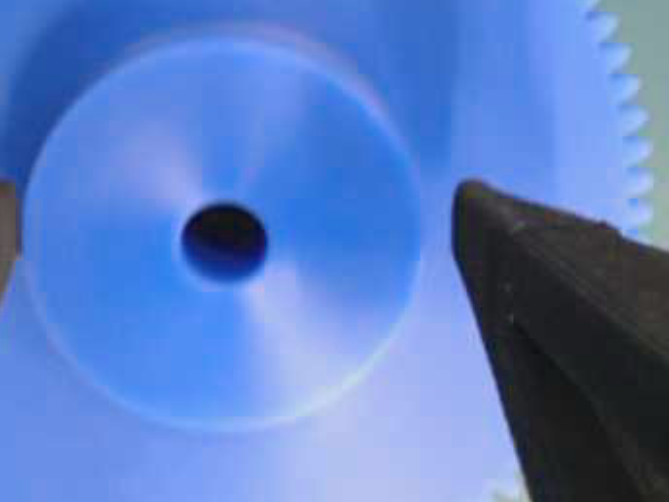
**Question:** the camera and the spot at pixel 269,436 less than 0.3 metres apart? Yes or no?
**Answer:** Yes.

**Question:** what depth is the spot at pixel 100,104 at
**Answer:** 0.157 metres.

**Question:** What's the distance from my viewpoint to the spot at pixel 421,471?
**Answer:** 0.185 metres.

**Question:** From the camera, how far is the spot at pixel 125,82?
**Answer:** 0.157 metres.

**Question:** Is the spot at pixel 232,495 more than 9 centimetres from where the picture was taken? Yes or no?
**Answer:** Yes.

